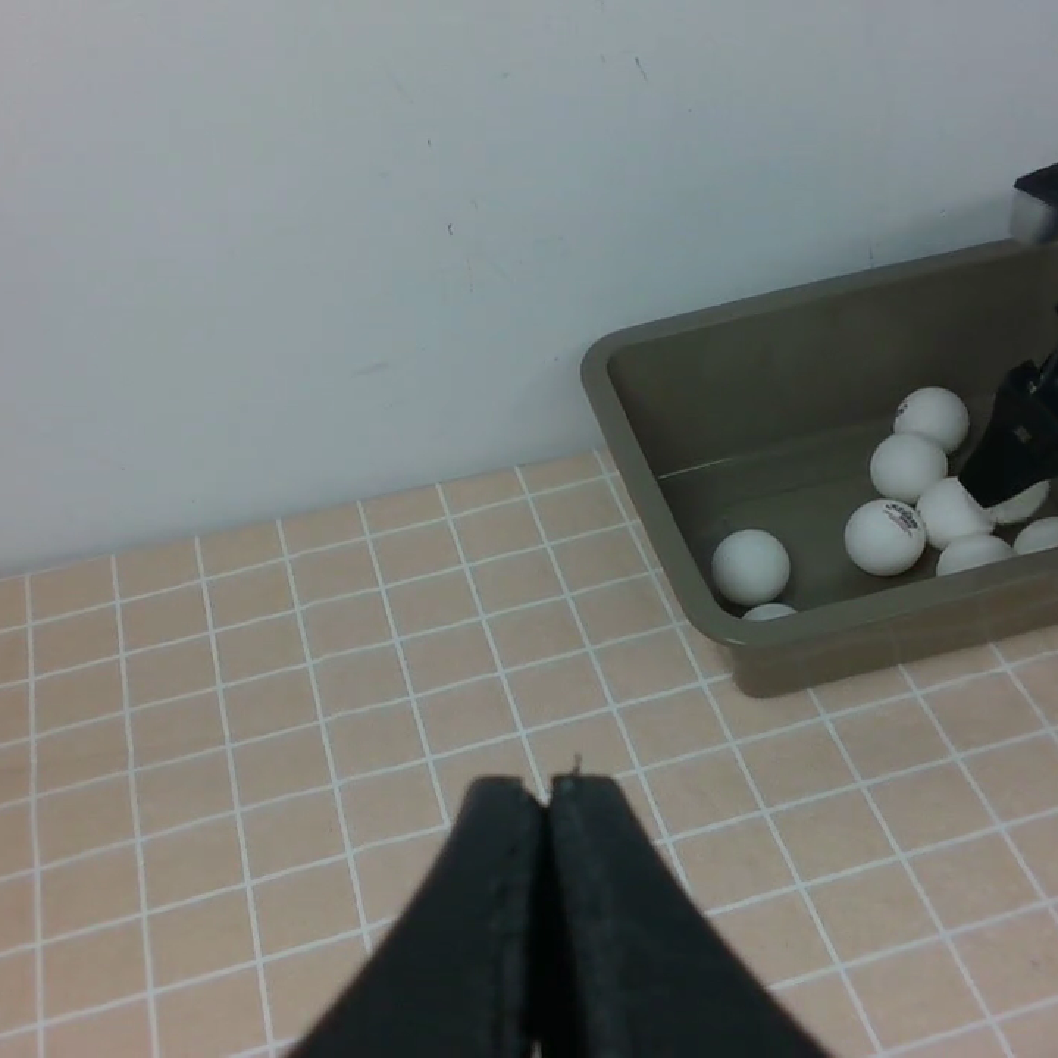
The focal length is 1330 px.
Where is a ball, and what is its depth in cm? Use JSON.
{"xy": [885, 538], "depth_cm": 68.9}
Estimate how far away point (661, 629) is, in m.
0.707
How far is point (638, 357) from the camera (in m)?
0.728
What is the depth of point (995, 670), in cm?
67.1
